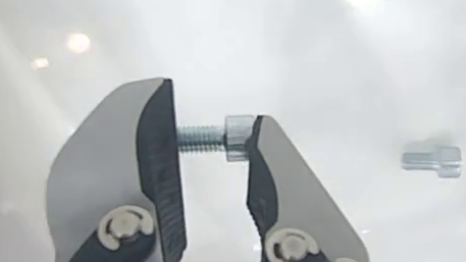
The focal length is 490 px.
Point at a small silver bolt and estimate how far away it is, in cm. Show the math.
Pixel: (422, 155)
Edge pixels: (402, 156), (461, 163)
Apparent size = √((461 - 402)² + (163 - 156)²) = 59 px
Real size ≈ 2.2 cm
Depth = focal length · real size / apparent size = 490 · 2.2 / 59 = 18.3 cm
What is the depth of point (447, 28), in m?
0.164
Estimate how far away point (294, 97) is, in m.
0.185
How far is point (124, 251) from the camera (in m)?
0.090
